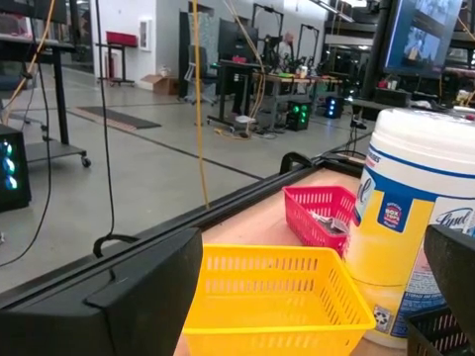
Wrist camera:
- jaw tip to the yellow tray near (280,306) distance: 24.4 centimeters.
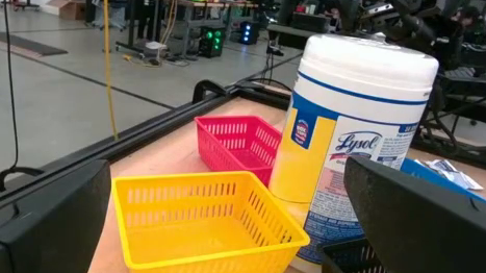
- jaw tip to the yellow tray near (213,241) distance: 25.3 centimeters.
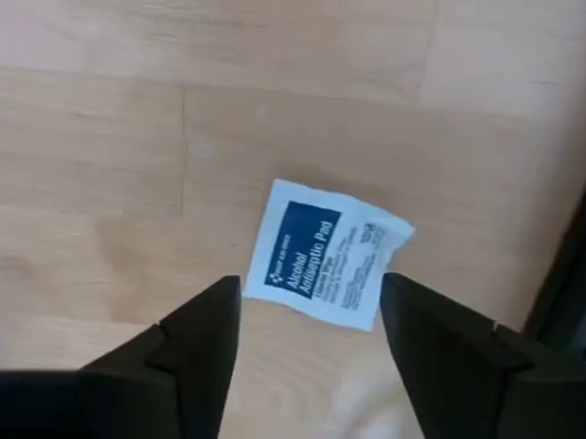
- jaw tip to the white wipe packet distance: 3.7 centimeters.
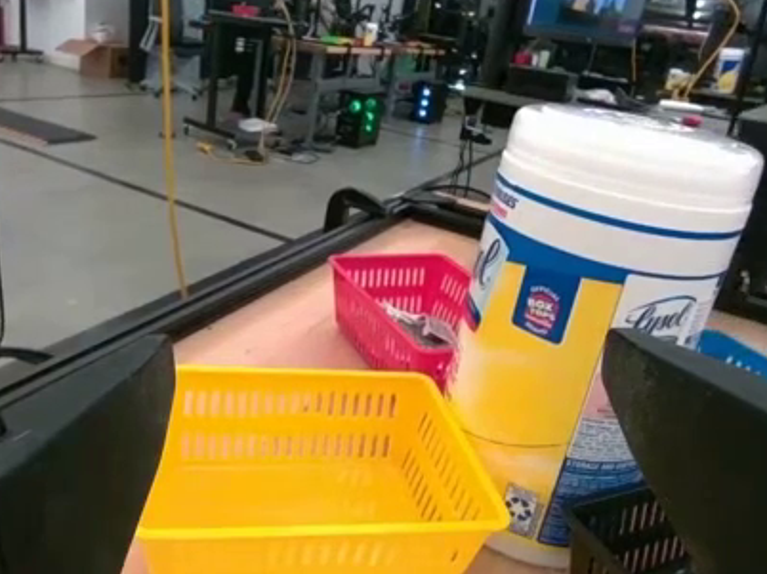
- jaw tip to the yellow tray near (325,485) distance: 24.4 centimeters.
